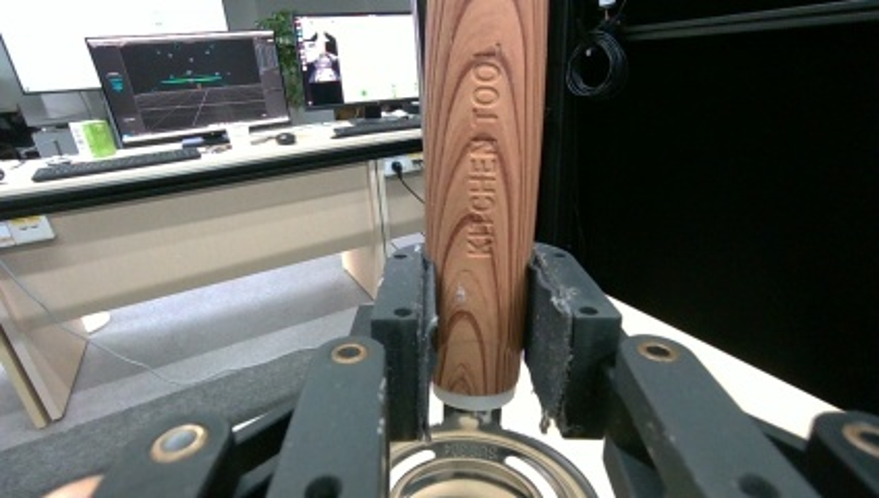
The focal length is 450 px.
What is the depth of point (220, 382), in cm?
159.8
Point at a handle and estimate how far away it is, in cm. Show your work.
Position in the image: (481, 156)
Edges: (425, 202), (535, 206)
Span in the image = √((535 - 425)² + (206 - 202)²) = 110 px
Real span ≈ 2.4 cm
Distance from the camera = focal length × real span / span in the image = 450 × 2.4 / 110 = 9.8 cm
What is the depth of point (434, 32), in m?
0.088
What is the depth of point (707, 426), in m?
0.058
